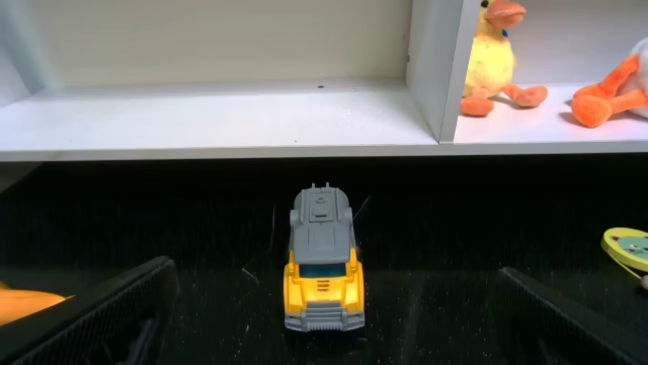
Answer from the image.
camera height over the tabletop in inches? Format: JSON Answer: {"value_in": 9.2}
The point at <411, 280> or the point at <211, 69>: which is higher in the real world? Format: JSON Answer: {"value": "point at <211, 69>"}
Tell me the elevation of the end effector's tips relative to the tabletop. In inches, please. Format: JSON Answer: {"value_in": 5.9}
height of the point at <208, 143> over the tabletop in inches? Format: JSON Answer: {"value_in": 3.8}
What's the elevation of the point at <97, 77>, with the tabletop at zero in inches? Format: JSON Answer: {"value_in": 4.3}
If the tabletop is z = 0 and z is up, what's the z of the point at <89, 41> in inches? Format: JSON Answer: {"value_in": 6.2}
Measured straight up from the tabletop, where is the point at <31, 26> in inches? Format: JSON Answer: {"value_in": 7.1}
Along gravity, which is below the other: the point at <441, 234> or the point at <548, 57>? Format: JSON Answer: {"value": "point at <441, 234>"}
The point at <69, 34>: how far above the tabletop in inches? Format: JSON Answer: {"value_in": 6.6}
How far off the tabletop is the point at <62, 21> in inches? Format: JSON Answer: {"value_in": 7.3}
